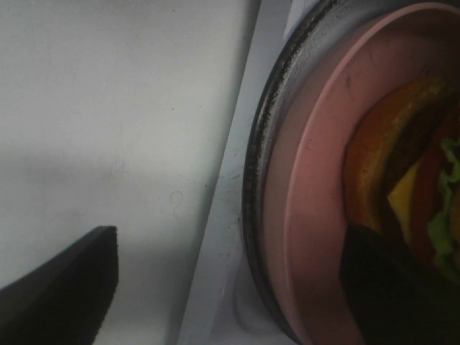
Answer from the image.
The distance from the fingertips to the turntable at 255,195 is 50 mm.
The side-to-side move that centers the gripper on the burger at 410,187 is 80 mm to the right.
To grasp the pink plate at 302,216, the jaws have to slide right.
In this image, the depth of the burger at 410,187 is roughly 160 mm.
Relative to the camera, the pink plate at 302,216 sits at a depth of 186 mm.
